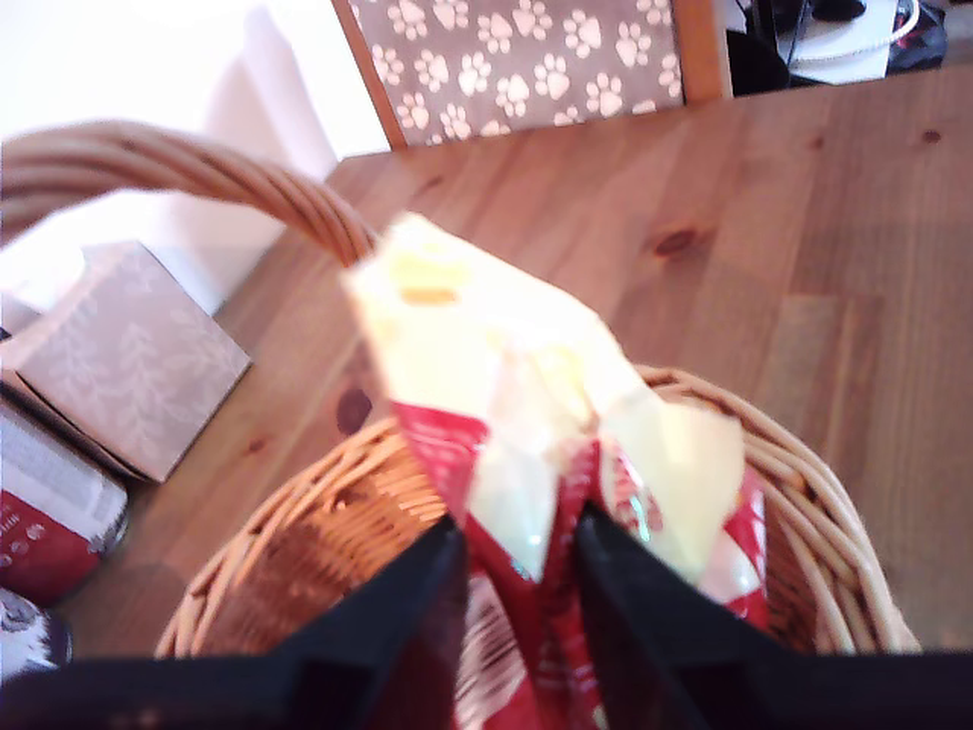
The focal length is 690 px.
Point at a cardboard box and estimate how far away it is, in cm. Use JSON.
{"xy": [126, 365], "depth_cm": 43.5}
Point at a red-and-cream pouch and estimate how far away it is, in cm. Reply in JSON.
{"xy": [525, 411], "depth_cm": 12.2}
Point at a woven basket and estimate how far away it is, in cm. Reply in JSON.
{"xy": [350, 513], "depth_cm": 24.8}
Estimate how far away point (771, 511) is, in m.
0.170
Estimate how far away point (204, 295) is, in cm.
58.2
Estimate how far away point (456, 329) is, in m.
0.126
